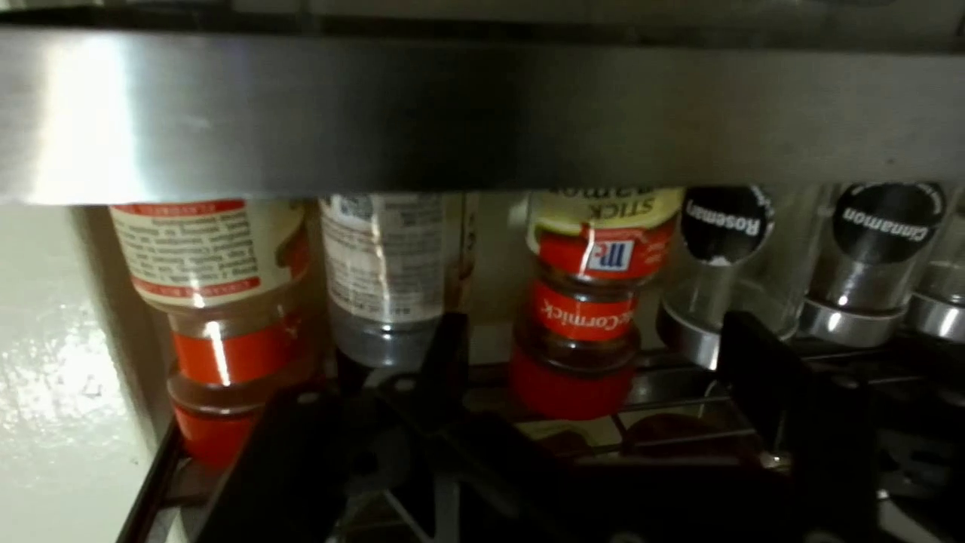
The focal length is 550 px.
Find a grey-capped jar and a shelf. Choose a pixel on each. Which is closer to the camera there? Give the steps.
Grey-capped jar: at (388, 302), depth: about 14.3 cm
Shelf: at (482, 121), depth: about 8.9 cm
Comparison: 8.9 < 14.3
Answer: shelf
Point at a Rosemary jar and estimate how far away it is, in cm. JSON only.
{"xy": [727, 249], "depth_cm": 16.2}
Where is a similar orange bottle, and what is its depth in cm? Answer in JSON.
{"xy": [227, 354], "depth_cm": 14.6}
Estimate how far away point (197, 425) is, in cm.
15.3
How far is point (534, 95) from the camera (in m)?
0.089
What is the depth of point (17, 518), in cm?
19.1
